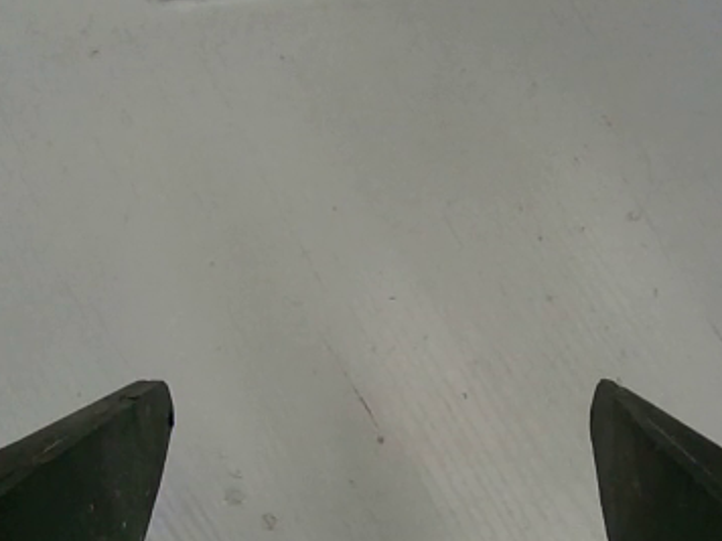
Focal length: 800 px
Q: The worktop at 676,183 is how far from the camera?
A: 0.313 m
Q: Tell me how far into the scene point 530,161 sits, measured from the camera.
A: 0.314 m
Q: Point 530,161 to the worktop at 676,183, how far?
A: 0.060 m
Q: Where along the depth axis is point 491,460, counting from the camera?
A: 0.285 m
